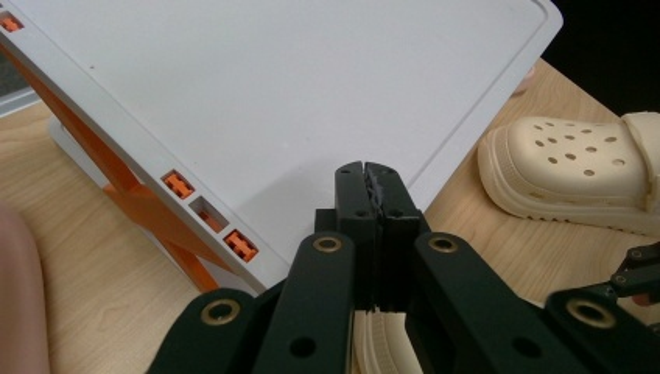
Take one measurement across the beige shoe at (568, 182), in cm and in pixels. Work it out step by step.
Physical span ≈ 10.2 cm
Endpoints: (568, 120), (568, 220)
Span in pixels = 220 − 120 = 100 px
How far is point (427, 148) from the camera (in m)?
0.133
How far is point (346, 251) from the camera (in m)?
0.070
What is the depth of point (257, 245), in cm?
9.8
